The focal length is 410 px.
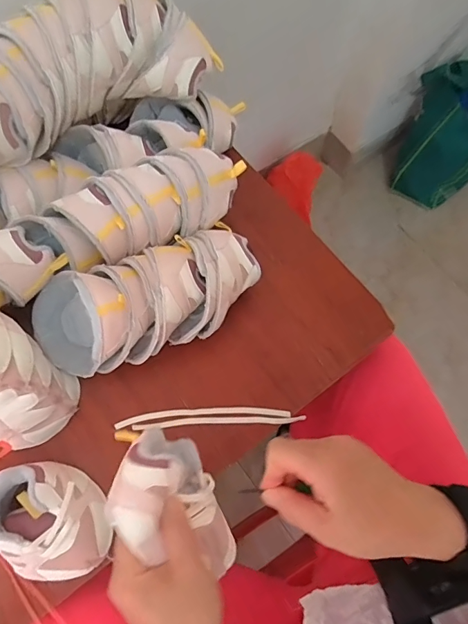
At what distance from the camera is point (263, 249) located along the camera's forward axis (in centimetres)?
58.9

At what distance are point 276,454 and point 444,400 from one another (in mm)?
1064

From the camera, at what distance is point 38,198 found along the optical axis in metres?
0.504

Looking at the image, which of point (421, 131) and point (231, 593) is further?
point (421, 131)

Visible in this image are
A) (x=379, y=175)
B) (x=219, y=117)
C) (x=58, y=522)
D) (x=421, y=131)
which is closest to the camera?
(x=58, y=522)

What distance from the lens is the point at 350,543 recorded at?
273 millimetres

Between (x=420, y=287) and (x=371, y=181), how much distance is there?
0.362 metres

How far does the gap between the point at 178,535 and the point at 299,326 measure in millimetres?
307

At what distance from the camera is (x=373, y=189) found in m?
1.283

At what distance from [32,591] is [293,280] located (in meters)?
0.468

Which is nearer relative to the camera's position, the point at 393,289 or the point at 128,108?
the point at 128,108

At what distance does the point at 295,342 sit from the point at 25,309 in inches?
13.06

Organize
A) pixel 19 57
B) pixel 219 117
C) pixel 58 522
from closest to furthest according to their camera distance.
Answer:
pixel 58 522 → pixel 19 57 → pixel 219 117

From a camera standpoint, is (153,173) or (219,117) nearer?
(153,173)

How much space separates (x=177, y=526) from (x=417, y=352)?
1.085 metres

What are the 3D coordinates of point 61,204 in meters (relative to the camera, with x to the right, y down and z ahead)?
(-0.188, -0.117, 0.452)

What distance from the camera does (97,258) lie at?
0.476m

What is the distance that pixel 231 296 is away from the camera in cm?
48.5

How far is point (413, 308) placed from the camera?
1.207 meters

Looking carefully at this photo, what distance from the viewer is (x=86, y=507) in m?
0.421

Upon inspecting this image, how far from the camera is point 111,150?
512mm

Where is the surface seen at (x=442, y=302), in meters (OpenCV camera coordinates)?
(0.603, -0.026, 1.200)

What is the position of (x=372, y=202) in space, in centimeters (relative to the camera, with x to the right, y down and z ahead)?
(42.0, -33.0, 126.2)
